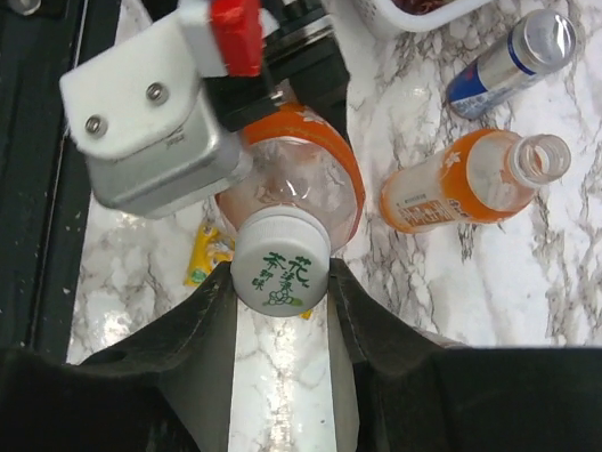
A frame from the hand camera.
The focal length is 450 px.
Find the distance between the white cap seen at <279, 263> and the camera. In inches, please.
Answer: About 5.2 in from the camera.
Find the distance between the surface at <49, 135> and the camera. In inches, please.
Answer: About 16.6 in from the camera.
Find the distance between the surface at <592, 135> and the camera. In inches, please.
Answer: About 19.8 in from the camera.
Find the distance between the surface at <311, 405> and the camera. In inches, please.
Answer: About 17.0 in from the camera.
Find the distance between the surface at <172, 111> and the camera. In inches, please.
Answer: About 4.5 in from the camera.
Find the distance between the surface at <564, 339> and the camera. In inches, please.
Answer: About 18.8 in from the camera.
